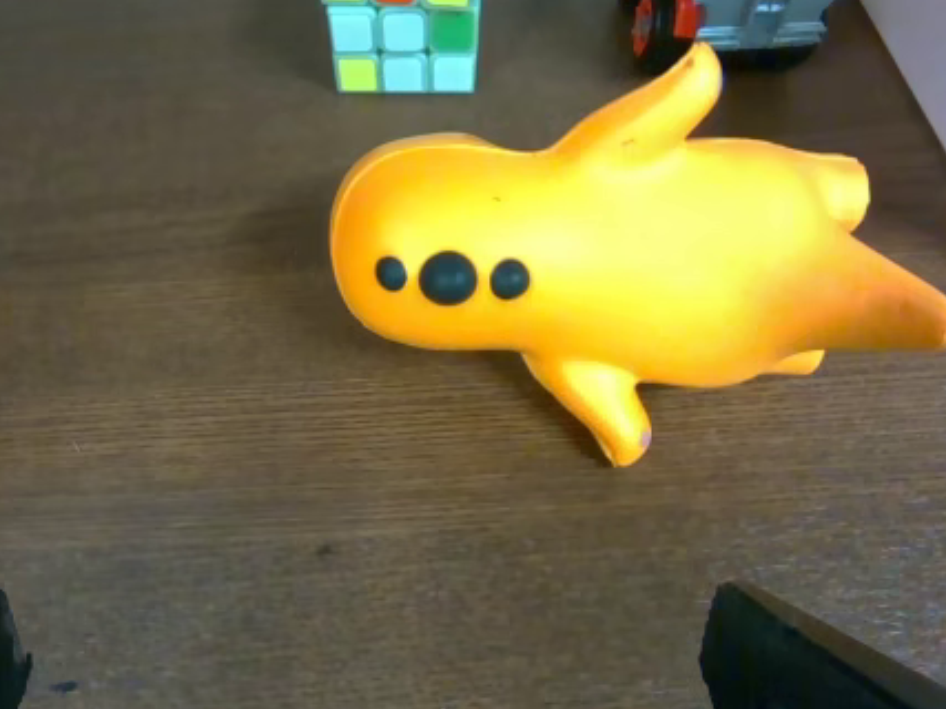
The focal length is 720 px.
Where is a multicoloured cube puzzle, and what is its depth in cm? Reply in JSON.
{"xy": [402, 25], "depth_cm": 27.3}
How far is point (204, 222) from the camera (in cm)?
26.4
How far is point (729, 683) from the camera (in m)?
0.090
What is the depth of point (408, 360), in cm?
22.6
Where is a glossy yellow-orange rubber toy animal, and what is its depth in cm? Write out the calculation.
Location: (632, 260)
Edge pixels: (402, 343), (865, 172)
Size in pixels = sqrt((865 - 402)**2 + (343 - 172)**2) = 494 px
True size ~ 12.4 cm
Depth = focal length * true size / size in pixels = 720 * 12.4 / 494 = 18.1 cm
